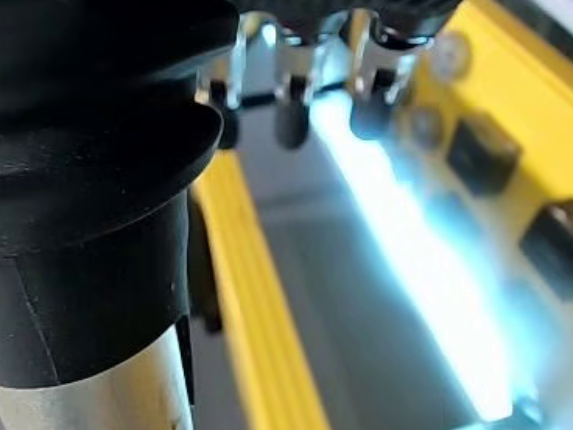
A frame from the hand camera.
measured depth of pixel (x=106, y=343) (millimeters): 80
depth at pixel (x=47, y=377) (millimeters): 79
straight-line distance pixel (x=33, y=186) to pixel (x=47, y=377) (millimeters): 39
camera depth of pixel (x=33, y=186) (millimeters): 59
